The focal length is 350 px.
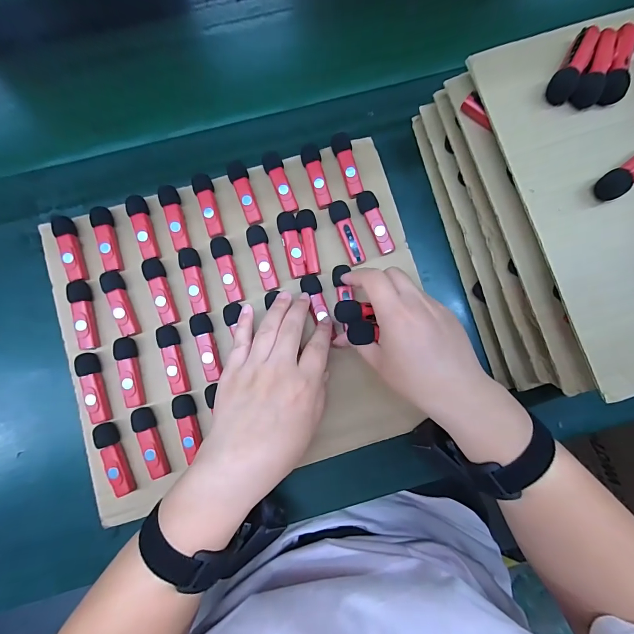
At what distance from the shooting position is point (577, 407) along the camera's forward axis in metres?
0.332

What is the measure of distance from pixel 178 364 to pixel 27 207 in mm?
229

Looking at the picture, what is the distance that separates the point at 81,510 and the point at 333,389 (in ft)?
0.843

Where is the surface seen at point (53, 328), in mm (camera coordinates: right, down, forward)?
(-259, 11, 343)

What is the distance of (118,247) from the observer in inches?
13.57

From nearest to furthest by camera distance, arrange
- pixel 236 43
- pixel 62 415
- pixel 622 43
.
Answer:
pixel 622 43, pixel 62 415, pixel 236 43

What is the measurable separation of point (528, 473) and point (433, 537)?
0.181 m

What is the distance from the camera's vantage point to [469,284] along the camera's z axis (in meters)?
0.349

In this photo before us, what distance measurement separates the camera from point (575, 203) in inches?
10.88

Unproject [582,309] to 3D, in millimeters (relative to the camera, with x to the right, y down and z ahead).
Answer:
(201, -6, 263)

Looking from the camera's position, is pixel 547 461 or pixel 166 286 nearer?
pixel 547 461

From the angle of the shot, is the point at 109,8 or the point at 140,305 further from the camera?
the point at 109,8

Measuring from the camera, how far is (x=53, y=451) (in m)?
0.331

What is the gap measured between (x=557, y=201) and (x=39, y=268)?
47.0cm

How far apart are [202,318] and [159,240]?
0.310ft

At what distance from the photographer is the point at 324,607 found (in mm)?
231

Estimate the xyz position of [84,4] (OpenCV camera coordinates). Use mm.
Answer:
(-295, -396, 441)

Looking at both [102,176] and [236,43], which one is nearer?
[102,176]

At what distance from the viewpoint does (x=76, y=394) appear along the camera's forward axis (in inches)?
13.09

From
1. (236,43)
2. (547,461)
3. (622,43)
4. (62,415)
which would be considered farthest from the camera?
(236,43)

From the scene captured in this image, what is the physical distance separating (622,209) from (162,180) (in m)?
0.427

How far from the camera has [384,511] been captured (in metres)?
0.362

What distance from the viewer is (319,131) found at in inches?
14.50
